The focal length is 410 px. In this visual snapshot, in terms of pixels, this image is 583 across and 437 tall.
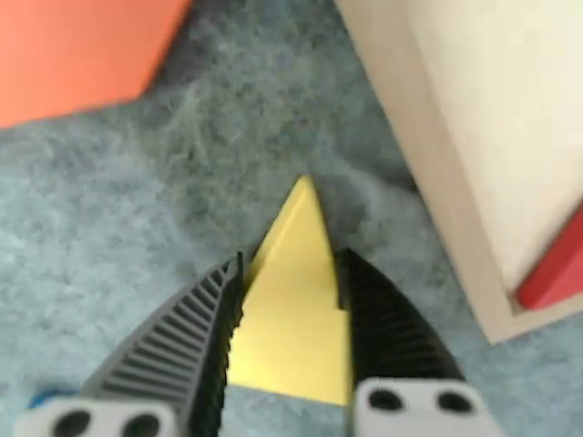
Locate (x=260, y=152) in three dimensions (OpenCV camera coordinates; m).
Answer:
(-0.005, -0.014, 0.096)

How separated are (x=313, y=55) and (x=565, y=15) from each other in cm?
4.7

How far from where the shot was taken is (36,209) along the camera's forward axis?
0.104 metres

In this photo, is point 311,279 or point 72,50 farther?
point 311,279

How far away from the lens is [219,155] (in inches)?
3.80

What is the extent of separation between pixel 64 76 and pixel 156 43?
18mm

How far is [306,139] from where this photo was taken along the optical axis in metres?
0.094

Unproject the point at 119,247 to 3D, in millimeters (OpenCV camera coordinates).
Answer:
(-44, 9, 113)

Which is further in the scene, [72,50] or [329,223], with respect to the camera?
[329,223]

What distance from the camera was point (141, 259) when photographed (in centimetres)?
11.6

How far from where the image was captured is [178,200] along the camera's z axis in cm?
10.4

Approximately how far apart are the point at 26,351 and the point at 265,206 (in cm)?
10.0

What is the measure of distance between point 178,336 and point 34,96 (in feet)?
0.181

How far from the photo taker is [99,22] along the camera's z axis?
7.0 centimetres

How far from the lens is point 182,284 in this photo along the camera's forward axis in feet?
0.394

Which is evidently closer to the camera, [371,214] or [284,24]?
[284,24]

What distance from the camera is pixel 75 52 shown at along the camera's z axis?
7.3 centimetres

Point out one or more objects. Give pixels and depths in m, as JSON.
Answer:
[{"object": "wooden tray", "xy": [429, 172], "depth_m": 0.094}, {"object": "yellow triangle", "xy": [293, 309], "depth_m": 0.115}, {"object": "grey felt mat", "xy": [228, 165], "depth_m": 0.098}, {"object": "red triangle", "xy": [555, 273], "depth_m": 0.109}]
